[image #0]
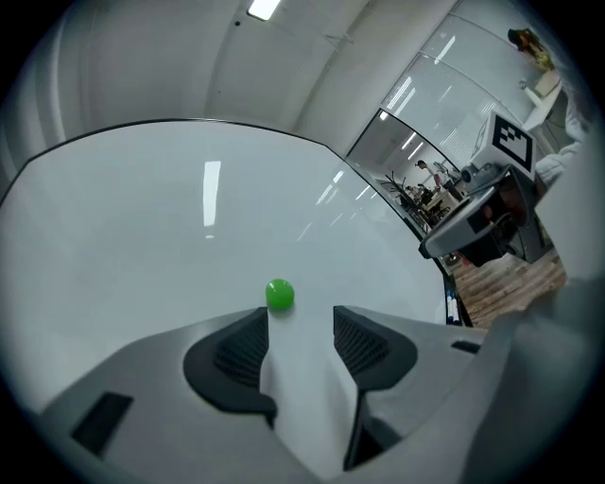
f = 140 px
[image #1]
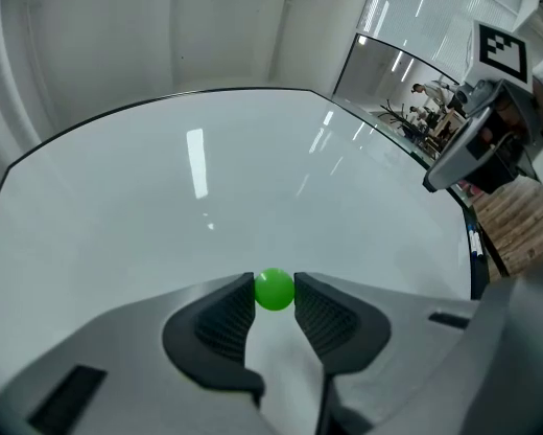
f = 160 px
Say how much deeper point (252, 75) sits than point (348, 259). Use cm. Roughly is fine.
171 cm more distance.
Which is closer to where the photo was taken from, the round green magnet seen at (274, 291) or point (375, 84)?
Should be the round green magnet seen at (274, 291).
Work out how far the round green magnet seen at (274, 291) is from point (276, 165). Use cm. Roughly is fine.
It comes to 20 cm.
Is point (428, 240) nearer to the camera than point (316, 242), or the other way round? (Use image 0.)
Going with point (428, 240).
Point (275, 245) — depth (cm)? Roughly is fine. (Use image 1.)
Somewhere near 18 cm.
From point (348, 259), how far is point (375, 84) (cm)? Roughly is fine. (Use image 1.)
Approximately 317 cm.
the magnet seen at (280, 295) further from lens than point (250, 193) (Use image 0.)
nope
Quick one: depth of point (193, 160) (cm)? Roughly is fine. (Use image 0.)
20 cm.
